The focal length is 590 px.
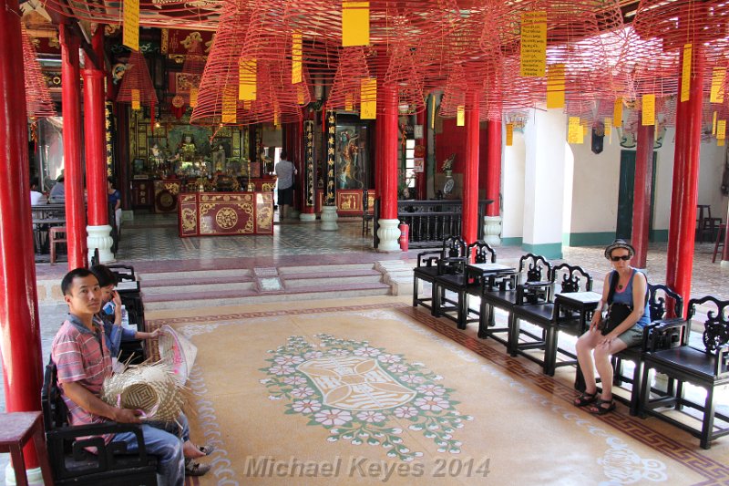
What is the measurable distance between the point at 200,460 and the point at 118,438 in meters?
0.79

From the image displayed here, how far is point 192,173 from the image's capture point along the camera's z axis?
14.2 metres

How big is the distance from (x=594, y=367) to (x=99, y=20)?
15.9ft

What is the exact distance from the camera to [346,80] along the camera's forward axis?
538 centimetres

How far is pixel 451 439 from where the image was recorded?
3336 mm

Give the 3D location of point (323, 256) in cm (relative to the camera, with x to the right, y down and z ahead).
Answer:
(-57, 19, 809)

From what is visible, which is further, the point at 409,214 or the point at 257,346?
the point at 409,214

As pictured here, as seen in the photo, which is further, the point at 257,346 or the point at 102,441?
the point at 257,346

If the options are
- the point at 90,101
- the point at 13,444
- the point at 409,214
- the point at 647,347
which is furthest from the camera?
the point at 409,214

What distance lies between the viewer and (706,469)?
302 cm

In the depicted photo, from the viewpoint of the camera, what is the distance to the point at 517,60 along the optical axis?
500 cm

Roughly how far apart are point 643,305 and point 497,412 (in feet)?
3.79

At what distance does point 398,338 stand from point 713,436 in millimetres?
2613

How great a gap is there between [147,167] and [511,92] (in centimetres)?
1181

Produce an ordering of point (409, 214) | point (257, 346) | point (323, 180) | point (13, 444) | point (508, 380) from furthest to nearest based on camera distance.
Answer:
1. point (323, 180)
2. point (409, 214)
3. point (257, 346)
4. point (508, 380)
5. point (13, 444)

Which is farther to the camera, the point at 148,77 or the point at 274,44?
the point at 148,77

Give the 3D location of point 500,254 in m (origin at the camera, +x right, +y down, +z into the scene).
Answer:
(2.04, 0.18, 8.79)

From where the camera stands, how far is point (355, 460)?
3092 millimetres

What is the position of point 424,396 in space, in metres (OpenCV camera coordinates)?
(0.40, 1.03, 3.95)

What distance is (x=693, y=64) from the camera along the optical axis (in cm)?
408

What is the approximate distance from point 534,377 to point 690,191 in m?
1.79

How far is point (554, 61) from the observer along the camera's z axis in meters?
5.05

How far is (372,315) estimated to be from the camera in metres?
6.16
